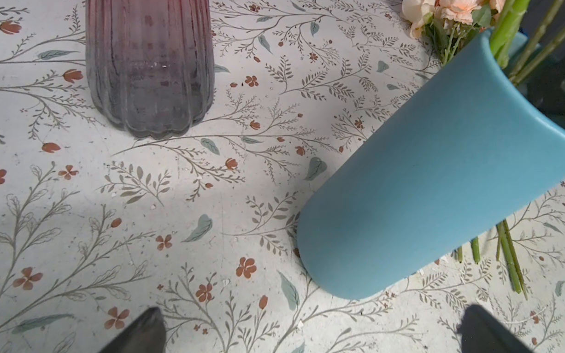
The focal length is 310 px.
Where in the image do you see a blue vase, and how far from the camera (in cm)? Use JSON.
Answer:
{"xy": [445, 180], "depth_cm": 14.1}

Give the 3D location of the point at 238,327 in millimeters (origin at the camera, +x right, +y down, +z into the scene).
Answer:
(-31, 105, 249)

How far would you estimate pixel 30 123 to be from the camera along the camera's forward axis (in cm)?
27.3

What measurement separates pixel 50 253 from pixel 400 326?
0.28 m

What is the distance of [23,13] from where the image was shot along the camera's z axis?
1.040ft

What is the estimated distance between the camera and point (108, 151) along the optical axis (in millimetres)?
280

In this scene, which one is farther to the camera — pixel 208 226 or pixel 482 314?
pixel 208 226

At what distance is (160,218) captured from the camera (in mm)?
268

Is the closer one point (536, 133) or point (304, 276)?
point (536, 133)

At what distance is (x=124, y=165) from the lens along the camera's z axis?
0.28 m

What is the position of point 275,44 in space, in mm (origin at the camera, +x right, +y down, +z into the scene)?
(-8, -167, 404)

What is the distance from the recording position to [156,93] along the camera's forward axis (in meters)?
0.25

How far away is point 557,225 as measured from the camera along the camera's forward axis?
405mm

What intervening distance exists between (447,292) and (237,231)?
219mm

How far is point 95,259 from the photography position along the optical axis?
0.801 ft

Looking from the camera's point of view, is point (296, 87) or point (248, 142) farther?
point (296, 87)

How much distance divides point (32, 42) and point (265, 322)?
1.049ft

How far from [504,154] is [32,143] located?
0.33 meters

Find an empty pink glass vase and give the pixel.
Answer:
(147,12)
